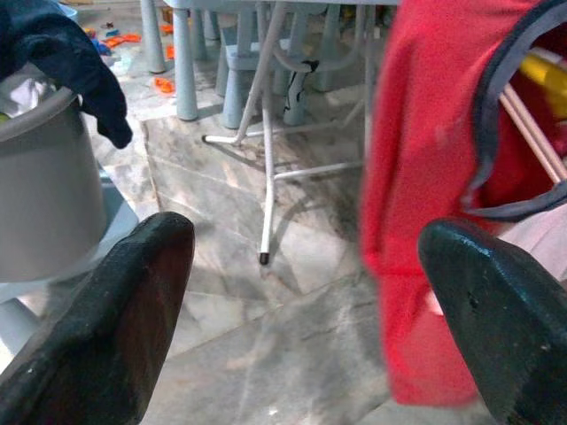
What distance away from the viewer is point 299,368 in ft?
2.720

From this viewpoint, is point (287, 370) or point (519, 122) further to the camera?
point (287, 370)

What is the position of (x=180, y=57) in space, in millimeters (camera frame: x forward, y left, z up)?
(1266, 379, 544)

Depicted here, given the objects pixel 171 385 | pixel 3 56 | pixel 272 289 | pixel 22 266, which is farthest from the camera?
pixel 272 289

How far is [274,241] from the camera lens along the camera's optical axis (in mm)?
1065

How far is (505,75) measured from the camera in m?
0.285

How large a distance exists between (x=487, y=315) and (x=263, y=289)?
0.905 m

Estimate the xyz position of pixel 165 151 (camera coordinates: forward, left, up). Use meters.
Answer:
(1.286, 0.438, 0.212)

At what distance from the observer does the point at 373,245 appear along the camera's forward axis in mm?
478

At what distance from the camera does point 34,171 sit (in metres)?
0.451

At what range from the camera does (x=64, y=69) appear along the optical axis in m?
0.426

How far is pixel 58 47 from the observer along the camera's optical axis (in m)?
0.415

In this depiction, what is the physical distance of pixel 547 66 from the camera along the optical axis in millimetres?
272

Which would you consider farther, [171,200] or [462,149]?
[171,200]

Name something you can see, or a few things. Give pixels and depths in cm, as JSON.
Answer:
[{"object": "marble floor", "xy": [283, 355], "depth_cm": 84.5}]

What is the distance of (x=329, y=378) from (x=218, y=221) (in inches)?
21.23

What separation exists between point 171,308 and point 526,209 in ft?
1.104

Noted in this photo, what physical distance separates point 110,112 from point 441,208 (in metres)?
0.458
